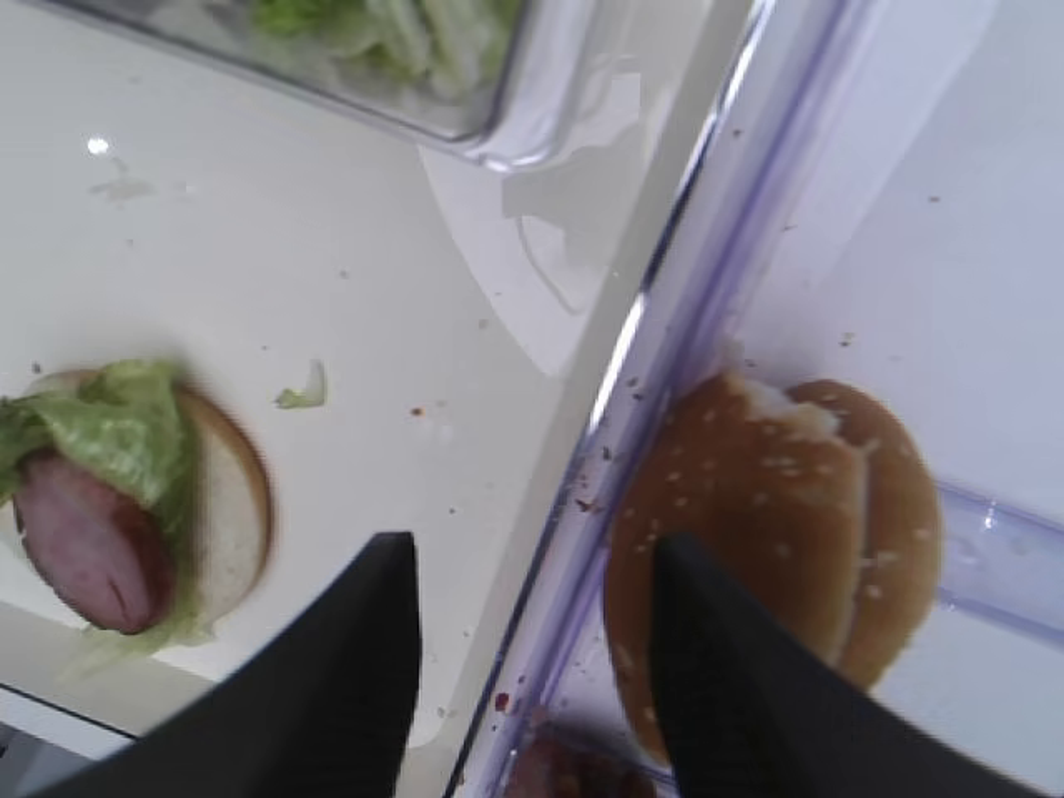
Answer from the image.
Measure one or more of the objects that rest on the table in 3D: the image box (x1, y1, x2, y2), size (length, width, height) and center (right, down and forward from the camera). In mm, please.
small lettuce piece: [17, 361, 195, 512]; [42, 19, 40]; [-108, 4, 230] mm

